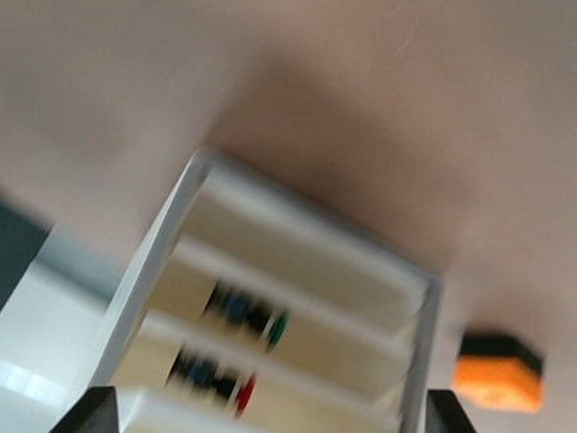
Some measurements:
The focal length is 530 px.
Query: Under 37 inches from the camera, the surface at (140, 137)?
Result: yes
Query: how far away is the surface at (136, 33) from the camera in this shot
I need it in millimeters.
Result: Roughly 376 millimeters from the viewpoint.
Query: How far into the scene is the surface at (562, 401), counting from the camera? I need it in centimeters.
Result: Roughly 73.2 centimeters from the viewpoint.
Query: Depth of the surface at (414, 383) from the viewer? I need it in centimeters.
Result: The surface at (414, 383) sits about 49.4 centimeters away.
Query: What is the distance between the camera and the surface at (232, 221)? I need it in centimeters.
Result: Around 49.5 centimeters.
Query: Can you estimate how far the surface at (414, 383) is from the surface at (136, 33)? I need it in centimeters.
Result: That's roughly 38.6 centimeters.
